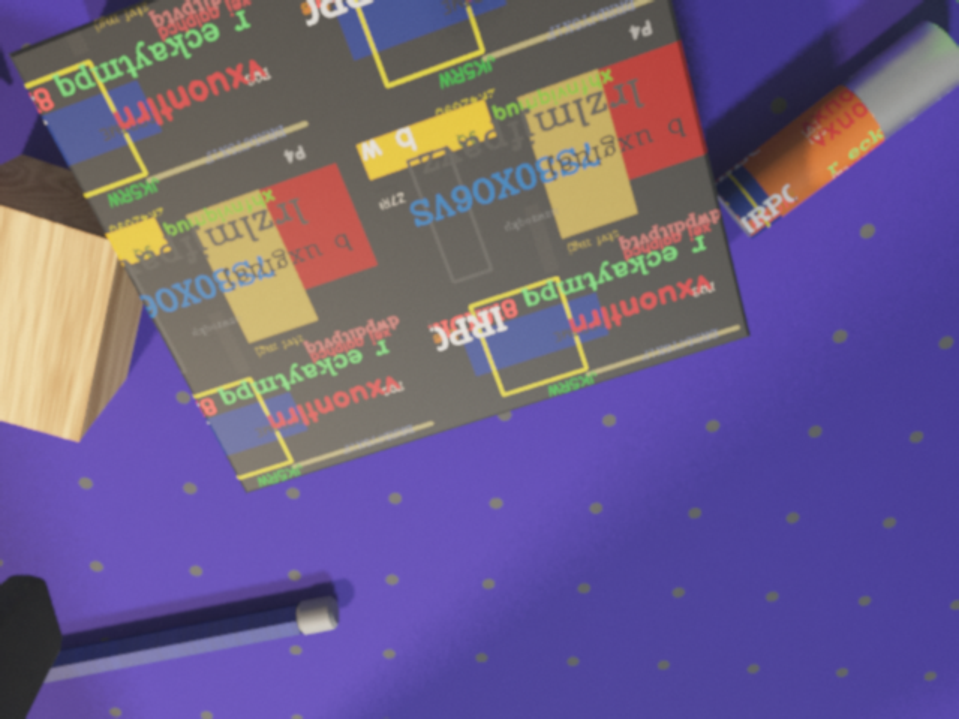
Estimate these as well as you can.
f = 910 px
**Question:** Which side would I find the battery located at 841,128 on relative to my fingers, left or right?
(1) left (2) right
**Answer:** 2

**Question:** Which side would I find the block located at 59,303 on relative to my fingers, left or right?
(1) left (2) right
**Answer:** 1

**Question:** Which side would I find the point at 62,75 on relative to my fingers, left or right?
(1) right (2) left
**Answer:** 2

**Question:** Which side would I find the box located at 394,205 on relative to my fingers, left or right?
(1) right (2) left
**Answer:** 2

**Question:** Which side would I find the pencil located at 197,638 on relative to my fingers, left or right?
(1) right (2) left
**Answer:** 2

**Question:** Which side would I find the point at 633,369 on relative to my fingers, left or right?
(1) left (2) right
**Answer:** 2

